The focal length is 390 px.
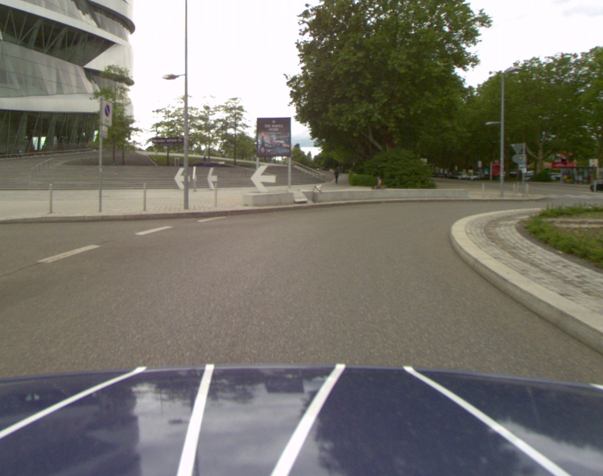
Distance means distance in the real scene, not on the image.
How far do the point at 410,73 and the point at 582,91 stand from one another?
46737 mm

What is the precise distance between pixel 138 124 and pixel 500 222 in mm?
47311

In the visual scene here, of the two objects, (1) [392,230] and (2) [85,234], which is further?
(1) [392,230]

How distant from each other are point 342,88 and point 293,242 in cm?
3086

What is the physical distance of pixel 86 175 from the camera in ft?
111

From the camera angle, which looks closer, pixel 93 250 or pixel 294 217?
pixel 93 250

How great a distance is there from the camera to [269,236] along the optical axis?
1041 cm

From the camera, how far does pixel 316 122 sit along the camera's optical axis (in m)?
44.4

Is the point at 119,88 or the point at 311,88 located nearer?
the point at 311,88

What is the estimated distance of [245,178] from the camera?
4286 centimetres

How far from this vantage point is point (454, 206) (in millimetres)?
23536

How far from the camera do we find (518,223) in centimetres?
1426

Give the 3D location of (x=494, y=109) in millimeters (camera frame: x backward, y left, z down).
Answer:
(-74380, -32645, -22995)

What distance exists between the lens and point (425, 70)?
3430 centimetres

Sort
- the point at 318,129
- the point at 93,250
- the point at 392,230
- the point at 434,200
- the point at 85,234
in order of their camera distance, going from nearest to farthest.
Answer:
the point at 93,250
the point at 85,234
the point at 392,230
the point at 434,200
the point at 318,129

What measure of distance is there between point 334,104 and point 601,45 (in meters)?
53.1

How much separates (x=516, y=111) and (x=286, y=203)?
62.4 m

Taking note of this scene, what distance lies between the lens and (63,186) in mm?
27223

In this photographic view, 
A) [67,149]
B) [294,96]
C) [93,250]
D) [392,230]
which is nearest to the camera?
[93,250]

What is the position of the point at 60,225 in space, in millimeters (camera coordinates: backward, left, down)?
(-9962, 6867, -251)

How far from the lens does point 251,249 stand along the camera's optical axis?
861 cm

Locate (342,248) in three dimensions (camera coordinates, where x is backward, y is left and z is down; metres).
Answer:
(-9.09, -0.80, 0.20)

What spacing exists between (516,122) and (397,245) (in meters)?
70.9
